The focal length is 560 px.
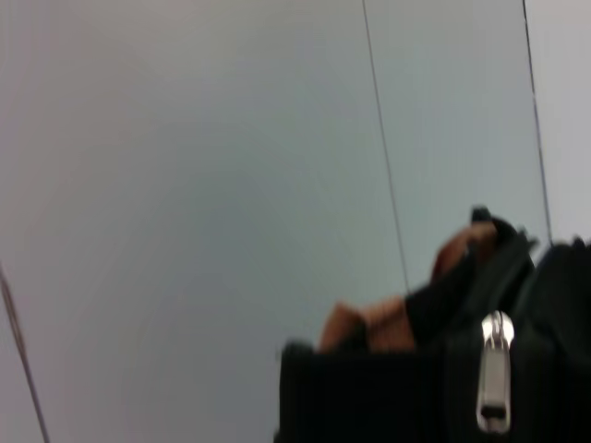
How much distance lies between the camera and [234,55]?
43.3 cm

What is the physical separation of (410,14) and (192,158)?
0.32 meters

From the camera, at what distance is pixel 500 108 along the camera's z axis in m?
0.73

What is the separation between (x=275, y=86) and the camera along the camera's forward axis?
46.2 cm

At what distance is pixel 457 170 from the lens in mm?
653

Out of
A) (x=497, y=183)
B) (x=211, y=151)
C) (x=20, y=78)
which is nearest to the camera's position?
(x=20, y=78)

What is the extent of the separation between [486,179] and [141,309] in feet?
1.59

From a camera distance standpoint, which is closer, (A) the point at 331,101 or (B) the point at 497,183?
(A) the point at 331,101

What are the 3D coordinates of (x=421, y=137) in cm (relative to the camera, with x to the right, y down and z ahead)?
(14.1, -9.2, 60.4)

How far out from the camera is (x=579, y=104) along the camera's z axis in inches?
33.55

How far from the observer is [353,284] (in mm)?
520

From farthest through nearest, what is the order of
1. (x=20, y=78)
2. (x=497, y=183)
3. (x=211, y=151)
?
(x=497, y=183)
(x=211, y=151)
(x=20, y=78)

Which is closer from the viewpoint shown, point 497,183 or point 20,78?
point 20,78

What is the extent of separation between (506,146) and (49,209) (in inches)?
23.41

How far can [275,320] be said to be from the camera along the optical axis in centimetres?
45.3

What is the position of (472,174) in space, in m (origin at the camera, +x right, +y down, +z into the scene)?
(0.218, -0.059, 0.674)

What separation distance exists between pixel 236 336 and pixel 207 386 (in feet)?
0.14

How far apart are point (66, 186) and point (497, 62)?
58.3 centimetres

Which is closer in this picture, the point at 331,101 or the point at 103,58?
the point at 103,58

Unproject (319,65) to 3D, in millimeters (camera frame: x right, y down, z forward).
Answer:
(26, -140, 497)

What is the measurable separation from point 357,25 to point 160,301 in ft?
1.06

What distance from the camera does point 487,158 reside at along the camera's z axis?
0.70 metres

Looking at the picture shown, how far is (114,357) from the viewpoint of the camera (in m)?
0.36
